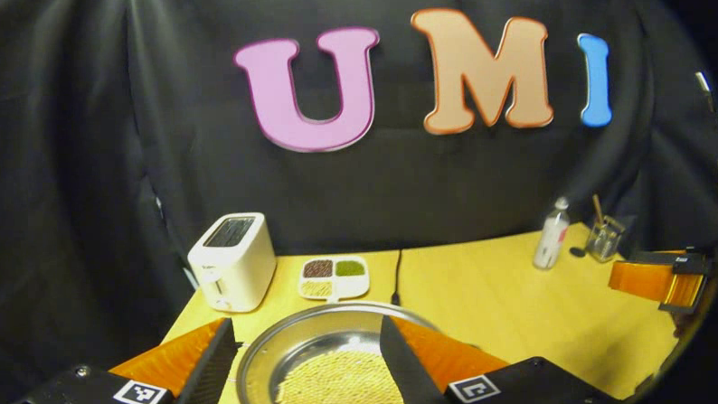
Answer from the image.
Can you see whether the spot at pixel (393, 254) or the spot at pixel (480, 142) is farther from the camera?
spot at pixel (393, 254)
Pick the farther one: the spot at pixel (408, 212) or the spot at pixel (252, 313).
spot at pixel (408, 212)
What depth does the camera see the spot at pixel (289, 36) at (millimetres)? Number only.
474
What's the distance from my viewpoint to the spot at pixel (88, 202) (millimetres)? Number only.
424
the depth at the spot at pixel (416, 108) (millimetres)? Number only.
559
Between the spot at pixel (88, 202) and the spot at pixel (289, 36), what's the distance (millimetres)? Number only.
602
